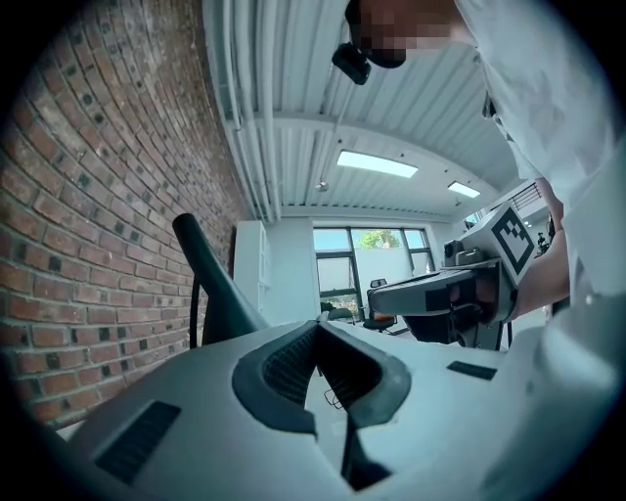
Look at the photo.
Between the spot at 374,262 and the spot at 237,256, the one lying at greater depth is the spot at 374,262.
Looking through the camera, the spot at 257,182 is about 1.76 meters away.
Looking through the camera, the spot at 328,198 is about 2.59 meters away.
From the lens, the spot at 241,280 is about 1.44 meters away.
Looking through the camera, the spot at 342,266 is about 2.89 meters away.
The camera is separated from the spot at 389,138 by 1.32 meters.
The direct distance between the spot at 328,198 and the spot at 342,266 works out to 1.35 meters.
